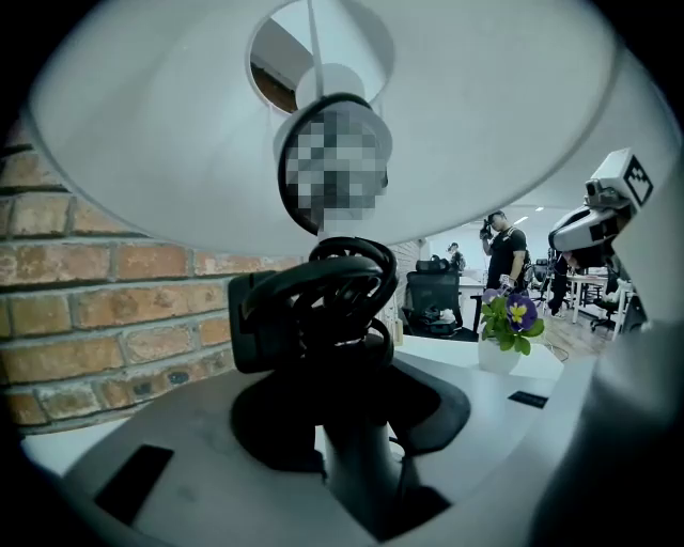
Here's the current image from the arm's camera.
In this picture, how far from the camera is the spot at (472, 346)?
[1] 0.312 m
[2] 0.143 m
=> [1]
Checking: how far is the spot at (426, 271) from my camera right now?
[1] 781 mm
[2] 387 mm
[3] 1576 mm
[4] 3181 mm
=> [3]
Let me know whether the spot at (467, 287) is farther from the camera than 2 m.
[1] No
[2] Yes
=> [1]
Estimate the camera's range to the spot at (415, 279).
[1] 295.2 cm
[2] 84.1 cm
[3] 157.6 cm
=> [3]
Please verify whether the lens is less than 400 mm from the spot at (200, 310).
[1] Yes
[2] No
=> [1]
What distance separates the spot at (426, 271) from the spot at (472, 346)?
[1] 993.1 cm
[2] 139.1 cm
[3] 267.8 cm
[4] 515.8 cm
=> [2]
